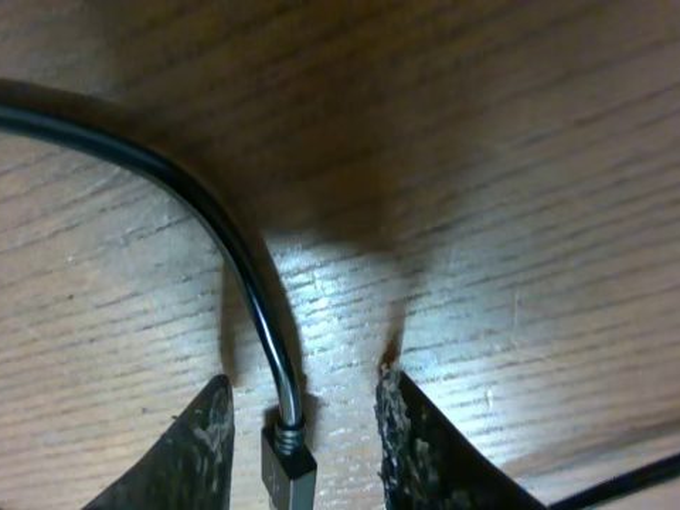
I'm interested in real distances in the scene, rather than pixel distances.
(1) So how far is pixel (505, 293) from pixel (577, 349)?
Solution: About 2.3 cm apart.
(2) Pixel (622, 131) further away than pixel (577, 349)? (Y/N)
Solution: N.
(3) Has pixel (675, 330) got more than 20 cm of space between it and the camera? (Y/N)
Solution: N.
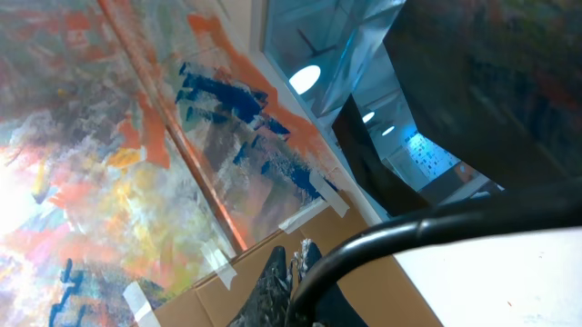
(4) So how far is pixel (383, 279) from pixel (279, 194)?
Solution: About 45.1 cm apart.
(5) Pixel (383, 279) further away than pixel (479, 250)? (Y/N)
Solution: Y.
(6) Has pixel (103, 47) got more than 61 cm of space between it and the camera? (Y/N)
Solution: Y.
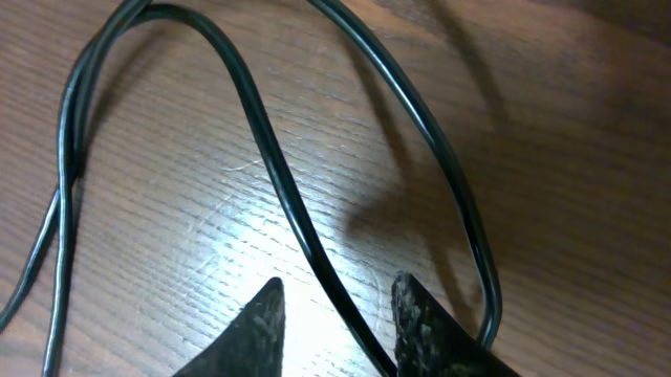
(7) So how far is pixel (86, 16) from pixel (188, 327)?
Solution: About 13.3 cm apart.
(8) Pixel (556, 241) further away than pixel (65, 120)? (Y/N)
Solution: N.
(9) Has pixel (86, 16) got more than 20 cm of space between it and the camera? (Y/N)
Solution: N.
